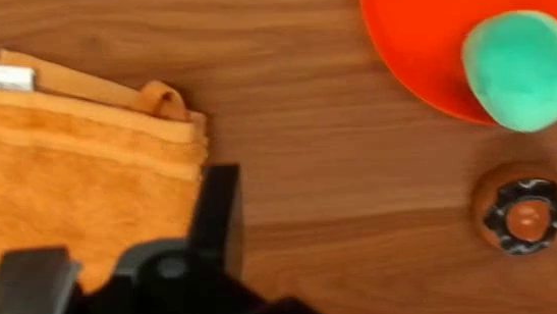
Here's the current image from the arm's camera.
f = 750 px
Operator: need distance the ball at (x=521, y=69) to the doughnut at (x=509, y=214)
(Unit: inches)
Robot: 4.6 in
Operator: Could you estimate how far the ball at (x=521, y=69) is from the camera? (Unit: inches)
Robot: 15.5 in
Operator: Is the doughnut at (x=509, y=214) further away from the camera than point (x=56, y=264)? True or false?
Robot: True
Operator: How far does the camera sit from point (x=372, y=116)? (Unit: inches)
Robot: 18.8 in
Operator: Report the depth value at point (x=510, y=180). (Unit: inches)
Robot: 18.4 in
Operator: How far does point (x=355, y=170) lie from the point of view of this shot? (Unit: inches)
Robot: 19.5 in
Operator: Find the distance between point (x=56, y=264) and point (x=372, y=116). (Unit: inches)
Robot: 14.8 in
